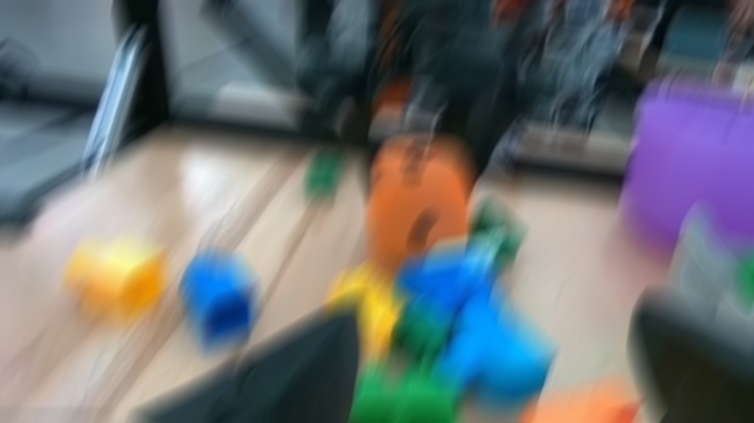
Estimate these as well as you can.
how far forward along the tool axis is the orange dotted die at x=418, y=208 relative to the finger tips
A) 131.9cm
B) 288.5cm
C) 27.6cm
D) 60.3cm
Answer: C
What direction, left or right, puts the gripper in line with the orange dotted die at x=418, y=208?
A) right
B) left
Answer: B
